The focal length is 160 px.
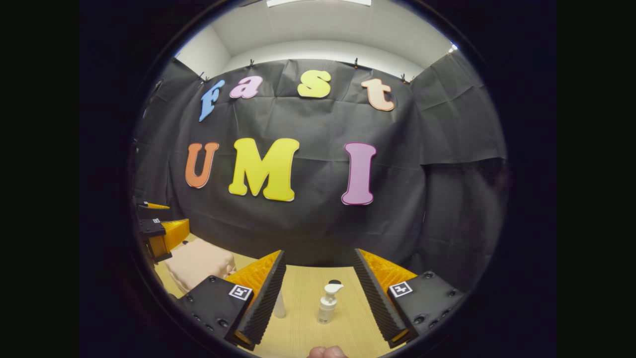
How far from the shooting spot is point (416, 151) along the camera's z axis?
2.625ft

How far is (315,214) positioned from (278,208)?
171mm

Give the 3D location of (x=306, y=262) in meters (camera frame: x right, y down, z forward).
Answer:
(-0.042, 0.395, 0.768)

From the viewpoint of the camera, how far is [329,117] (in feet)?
2.419

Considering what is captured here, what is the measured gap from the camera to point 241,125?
0.733m

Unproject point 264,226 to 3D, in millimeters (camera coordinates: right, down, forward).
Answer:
(-248, 182, 756)

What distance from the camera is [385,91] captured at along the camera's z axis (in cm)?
76.0

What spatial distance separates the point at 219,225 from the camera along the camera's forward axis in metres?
0.764

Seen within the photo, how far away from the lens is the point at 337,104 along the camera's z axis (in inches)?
29.02

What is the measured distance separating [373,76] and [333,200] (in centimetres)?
95.5

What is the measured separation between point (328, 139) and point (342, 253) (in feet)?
2.103

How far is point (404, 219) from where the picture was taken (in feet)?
2.530

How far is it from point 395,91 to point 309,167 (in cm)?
82.0

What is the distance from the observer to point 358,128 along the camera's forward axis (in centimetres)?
74.1

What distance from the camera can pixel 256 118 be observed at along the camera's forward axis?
0.728 m

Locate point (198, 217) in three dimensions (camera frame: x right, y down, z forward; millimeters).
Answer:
(-689, 158, 779)

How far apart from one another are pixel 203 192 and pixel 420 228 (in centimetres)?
128.9

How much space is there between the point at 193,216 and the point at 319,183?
2.590 feet
